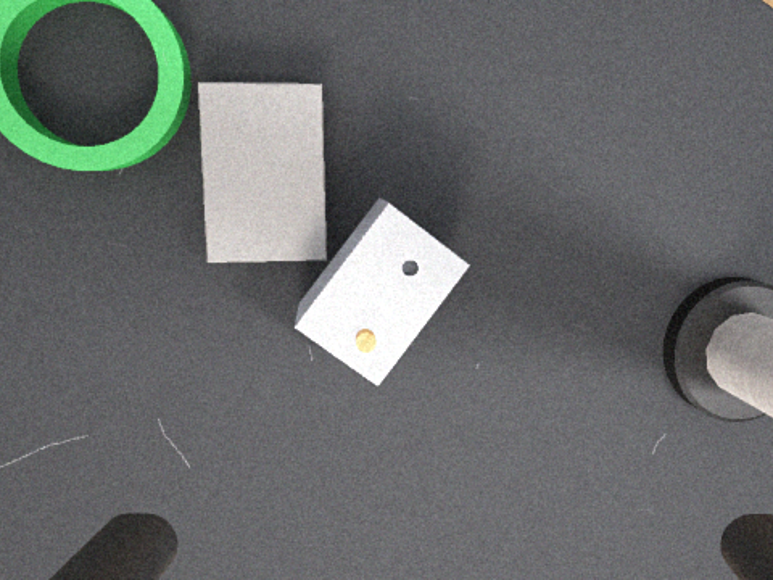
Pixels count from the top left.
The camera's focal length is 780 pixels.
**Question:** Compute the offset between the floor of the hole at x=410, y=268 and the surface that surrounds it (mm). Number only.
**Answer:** 15

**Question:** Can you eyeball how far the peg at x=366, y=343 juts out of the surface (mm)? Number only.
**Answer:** 10

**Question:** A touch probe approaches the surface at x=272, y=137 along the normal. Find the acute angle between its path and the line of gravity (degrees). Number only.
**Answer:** 0

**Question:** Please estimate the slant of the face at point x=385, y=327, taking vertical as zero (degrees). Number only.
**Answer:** 90

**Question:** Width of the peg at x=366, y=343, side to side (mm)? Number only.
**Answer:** 10

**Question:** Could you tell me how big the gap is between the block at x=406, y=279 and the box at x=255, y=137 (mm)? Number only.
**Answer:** 4

